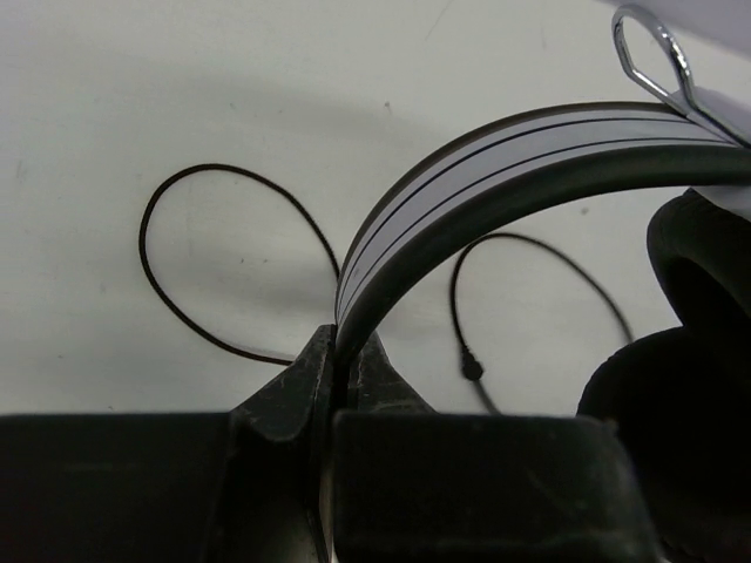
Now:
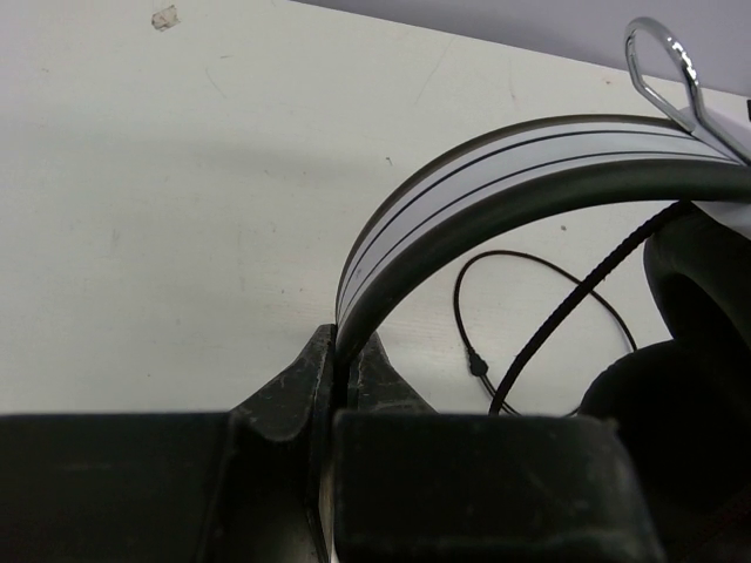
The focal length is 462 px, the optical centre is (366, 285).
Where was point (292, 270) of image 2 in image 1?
[255, 236]
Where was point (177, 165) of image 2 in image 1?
[110, 84]
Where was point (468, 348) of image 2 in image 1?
[463, 348]
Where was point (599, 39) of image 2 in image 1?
out of view
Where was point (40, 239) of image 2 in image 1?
out of view
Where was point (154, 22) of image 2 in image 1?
out of view
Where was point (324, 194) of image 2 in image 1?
[303, 141]
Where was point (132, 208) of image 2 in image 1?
[43, 135]
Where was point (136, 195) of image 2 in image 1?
[51, 118]
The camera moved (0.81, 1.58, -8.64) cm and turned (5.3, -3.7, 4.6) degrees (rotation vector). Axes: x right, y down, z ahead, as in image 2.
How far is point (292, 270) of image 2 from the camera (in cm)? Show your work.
In image 1: (255, 236)
Lens distortion: small
With the camera's turn undone = (255, 236) rotated by (-5.3, 3.7, -4.6) degrees = (285, 287)
Shift in y = 287 - 270 = 17 px
Pixels from centre = 287 - 285 = 2 px
Depth = (focal length × move down - pixels from centre × move ahead) / shift = (462 × 1.58 - 2 × (-8.64)) / 17 = (729.96 - (-17.28)) / 17 = 747.24 / 17 = 44.0 cm
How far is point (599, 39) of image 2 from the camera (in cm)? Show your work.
In image 1: out of view, so can't triangulate
Depth by eye ≈ 52.1 cm
